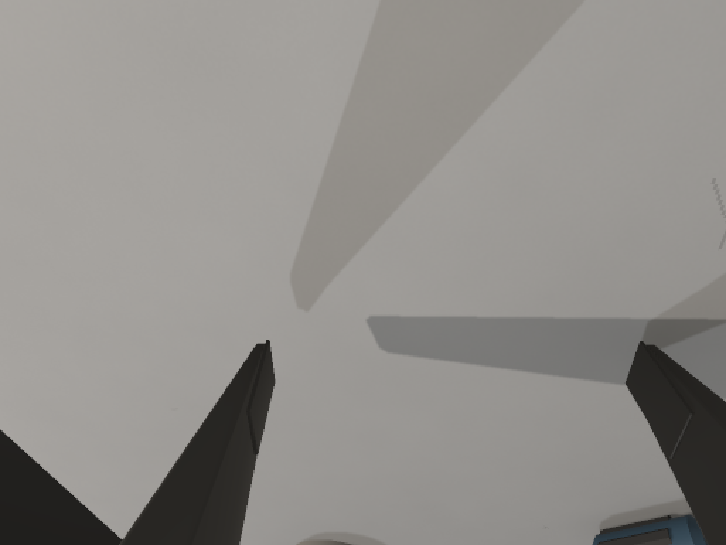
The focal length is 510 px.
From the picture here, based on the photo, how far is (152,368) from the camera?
175mm

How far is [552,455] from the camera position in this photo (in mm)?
182

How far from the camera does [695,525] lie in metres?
0.187

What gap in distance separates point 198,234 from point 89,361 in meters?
0.079

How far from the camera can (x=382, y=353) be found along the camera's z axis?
15.6 centimetres

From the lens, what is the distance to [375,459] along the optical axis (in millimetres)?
198

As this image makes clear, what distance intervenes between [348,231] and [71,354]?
0.114 m

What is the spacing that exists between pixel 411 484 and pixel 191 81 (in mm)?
171

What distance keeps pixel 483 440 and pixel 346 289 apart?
83 millimetres

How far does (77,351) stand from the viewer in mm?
174

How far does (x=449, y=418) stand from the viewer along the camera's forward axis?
174 mm

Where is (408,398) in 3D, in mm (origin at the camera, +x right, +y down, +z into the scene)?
(15, 42, 169)

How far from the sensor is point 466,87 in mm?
101

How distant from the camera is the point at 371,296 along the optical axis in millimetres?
141

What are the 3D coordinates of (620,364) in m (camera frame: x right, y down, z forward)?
(0.074, 0.026, 0.147)

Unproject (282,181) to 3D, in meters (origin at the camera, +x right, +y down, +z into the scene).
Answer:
(-0.019, -0.021, 0.120)

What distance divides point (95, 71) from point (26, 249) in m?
0.064
